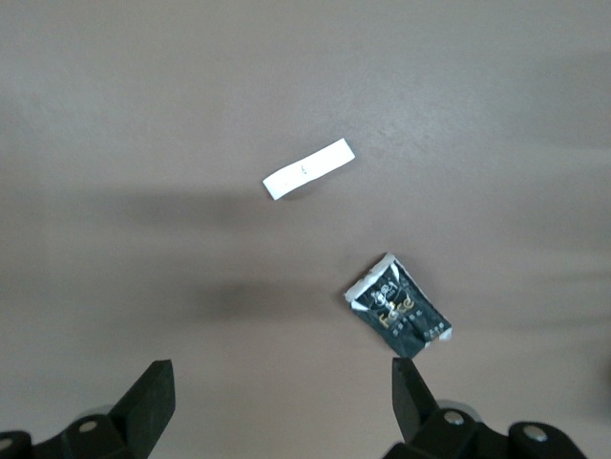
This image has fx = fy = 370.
(1) Measure the width of the white strip at pixel (308,169) from the image. Give it in centimetres. Answer in JSON.
Solution: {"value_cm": 1.9}
(2) In three-dimensional space, how far apart are the white strip at pixel (308,169) and the packet at pixel (398,307) in centimetres? Answer in JSON.
Solution: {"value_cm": 12.7}
(3) Tell me how long the white strip at pixel (308,169) is, end to end. Give it in centimetres. Answer in JSON.
Solution: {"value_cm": 7.3}
(4) Where along the depth axis is the white strip at pixel (308,169), counting from the camera in centimetres? Answer in JSON.
Solution: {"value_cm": 29.0}
(5) In this picture, how far from the camera is the packet at pixel (398,307) in centimetres? Answer in JSON.
Solution: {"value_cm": 28.1}
